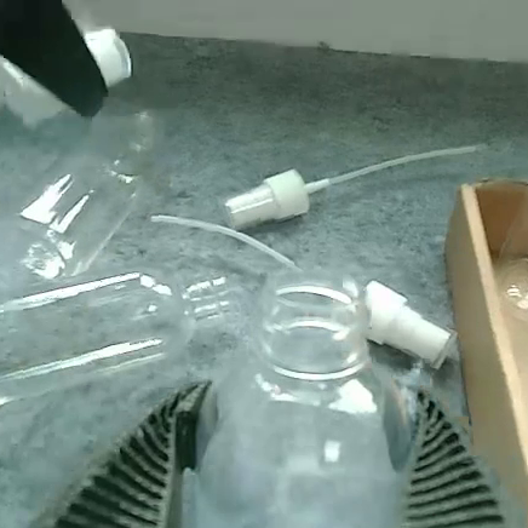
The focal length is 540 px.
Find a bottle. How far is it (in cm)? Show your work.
Position in the image: (305, 430)
Opposite edges: (199, 423), (412, 432)
Span in the image = √((412 − 199)² + (432 − 423)²) = 213 px
Physical span ≈ 4.2 cm
Distance from the camera = focal length × physical span ÷ span in the image = 540 × 4.2 ÷ 213 = 10.6 cm
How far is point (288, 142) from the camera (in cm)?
34.1
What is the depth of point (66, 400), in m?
0.22
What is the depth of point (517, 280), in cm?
25.8
